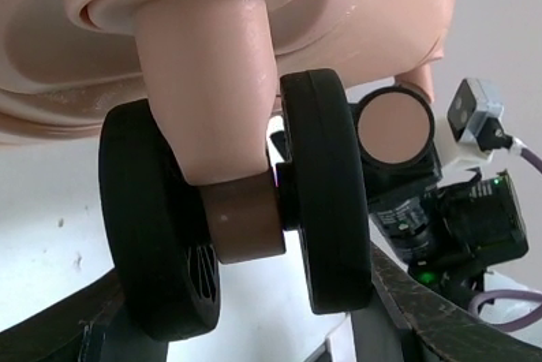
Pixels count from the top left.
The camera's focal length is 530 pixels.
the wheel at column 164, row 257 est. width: 2 cm
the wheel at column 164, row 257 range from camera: 11 cm
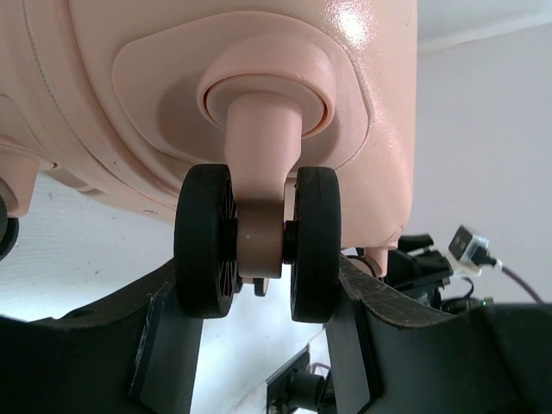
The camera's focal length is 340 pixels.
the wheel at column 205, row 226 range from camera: 10 cm
